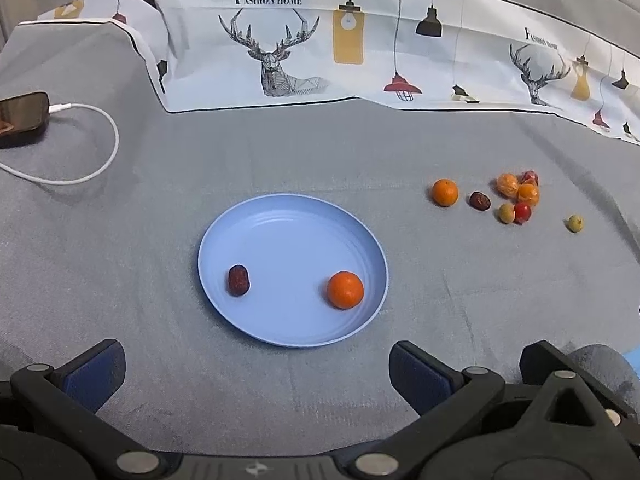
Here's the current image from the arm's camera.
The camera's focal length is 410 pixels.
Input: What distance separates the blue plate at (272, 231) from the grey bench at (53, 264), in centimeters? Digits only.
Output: 24.3
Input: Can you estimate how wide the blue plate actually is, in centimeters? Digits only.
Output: 19.5
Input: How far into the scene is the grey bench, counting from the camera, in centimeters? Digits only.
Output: 29.1
